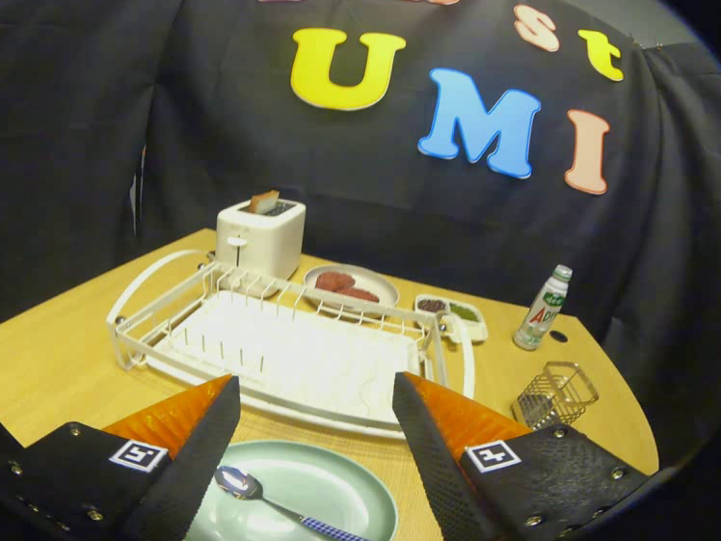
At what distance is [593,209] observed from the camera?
0.844 m

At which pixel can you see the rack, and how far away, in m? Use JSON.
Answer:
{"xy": [287, 341], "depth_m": 0.462}

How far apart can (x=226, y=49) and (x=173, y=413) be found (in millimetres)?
1087

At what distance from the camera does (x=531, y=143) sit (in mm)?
794

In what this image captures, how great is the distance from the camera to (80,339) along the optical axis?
0.325m

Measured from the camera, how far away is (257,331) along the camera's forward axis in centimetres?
46.5

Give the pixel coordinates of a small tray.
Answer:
(451, 314)

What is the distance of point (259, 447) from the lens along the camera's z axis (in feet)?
0.852

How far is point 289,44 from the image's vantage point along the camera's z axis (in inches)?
27.46

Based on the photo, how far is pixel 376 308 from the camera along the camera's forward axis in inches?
20.41

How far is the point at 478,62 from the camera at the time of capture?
70.5 centimetres

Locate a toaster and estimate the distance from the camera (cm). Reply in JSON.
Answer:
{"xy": [260, 235], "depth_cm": 50.2}

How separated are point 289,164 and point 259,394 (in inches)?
29.25

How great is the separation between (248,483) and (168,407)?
0.197 meters

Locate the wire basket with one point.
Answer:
[555,395]

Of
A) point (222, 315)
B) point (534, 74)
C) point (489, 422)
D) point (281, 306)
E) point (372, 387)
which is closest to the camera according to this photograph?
point (489, 422)

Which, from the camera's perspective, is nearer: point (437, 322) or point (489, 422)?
point (489, 422)

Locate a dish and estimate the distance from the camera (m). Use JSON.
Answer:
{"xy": [381, 287], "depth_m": 0.720}

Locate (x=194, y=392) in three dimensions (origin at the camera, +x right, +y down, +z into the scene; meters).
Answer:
(-0.069, 0.061, 0.112)

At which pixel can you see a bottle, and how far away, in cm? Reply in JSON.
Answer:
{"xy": [544, 309], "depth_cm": 56.1}

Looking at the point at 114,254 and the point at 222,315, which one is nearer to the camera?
the point at 222,315

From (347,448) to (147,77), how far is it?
116.1 cm

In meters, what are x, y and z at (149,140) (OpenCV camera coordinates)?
(-0.662, -0.476, 0.761)
